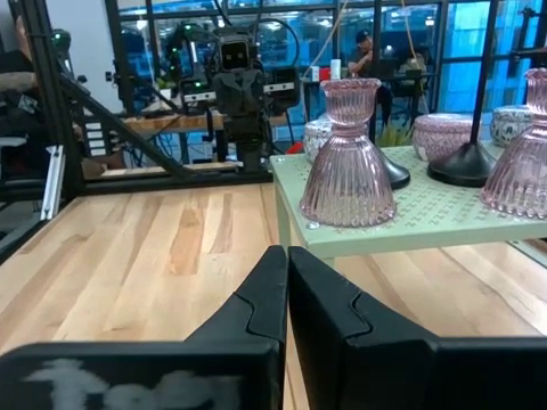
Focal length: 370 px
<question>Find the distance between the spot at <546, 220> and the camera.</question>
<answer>The camera is 24.5 cm from the spot at <546, 220>.</answer>
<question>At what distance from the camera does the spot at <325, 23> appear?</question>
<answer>I'd say 419.7 cm.</answer>
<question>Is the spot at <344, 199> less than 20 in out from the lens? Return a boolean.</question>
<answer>True</answer>
